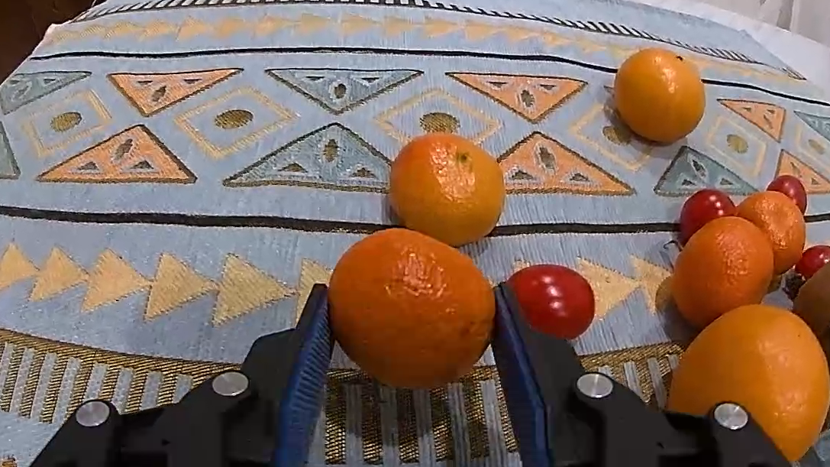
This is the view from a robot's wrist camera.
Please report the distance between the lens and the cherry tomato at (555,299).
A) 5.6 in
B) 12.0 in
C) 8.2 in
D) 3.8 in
A
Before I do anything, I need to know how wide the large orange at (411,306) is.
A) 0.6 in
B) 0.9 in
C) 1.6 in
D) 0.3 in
C
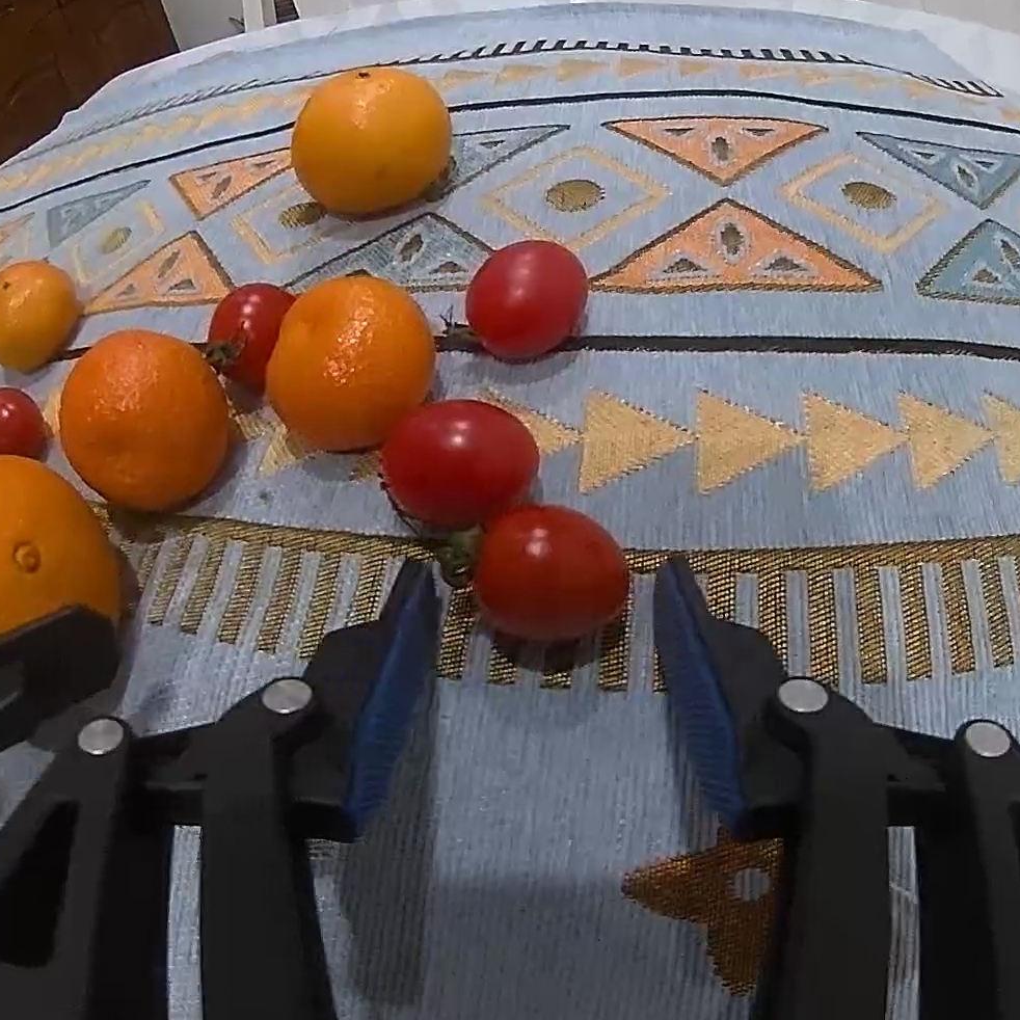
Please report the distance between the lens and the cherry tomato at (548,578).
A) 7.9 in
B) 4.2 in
B
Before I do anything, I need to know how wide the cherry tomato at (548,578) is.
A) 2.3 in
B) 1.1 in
B
